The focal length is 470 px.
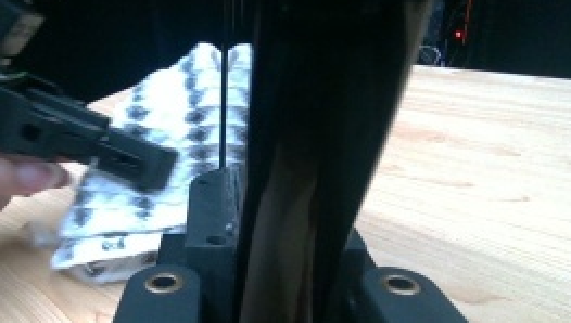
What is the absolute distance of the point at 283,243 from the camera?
0.064m

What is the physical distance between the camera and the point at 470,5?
1794 millimetres

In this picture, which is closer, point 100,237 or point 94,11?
point 100,237

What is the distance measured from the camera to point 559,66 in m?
1.560

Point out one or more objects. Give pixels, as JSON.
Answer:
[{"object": "cloth", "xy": [185, 107]}]

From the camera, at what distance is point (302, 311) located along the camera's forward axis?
0.069 m

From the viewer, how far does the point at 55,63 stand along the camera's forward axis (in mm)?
1096

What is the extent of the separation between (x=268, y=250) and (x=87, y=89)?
1.240m

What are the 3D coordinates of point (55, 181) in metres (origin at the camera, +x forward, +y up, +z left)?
(0.233, -0.010, 0.121)

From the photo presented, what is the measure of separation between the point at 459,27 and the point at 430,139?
1612mm

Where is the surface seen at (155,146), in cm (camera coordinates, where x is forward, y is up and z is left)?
(24.2, 0.8, 6.9)

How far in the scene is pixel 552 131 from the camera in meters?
0.388

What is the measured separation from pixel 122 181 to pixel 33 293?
85 mm

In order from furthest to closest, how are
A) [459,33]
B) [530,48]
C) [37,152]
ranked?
[459,33] > [530,48] > [37,152]

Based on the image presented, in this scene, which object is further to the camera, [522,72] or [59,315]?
[522,72]

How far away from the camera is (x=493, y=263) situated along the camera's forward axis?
0.255 metres

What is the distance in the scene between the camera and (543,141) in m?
0.374

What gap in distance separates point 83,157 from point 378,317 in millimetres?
202
